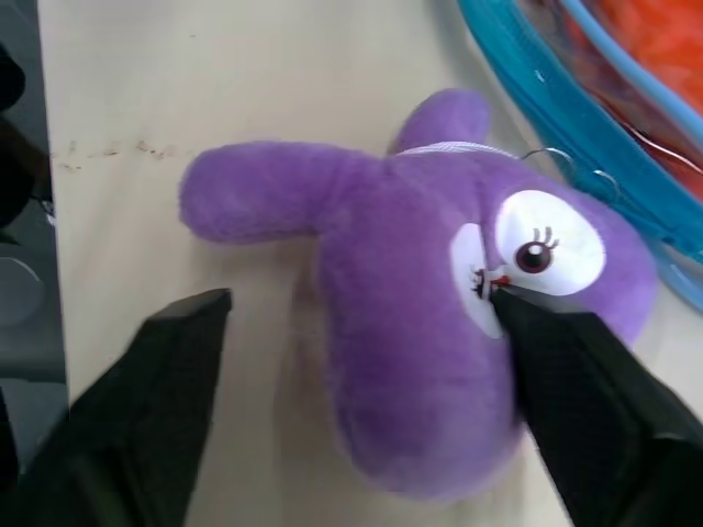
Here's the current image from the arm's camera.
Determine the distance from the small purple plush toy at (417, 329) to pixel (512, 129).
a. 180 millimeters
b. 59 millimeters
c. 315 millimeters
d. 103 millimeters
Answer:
d.
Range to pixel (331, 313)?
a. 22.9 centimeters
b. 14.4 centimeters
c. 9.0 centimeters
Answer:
c.
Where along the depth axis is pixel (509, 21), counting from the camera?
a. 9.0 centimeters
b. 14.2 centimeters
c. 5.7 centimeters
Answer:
b.
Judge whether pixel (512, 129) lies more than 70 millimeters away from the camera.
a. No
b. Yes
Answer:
b.
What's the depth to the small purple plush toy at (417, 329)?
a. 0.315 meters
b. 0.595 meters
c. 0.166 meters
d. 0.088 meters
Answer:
d.
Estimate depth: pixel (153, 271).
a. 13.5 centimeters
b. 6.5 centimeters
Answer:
a.
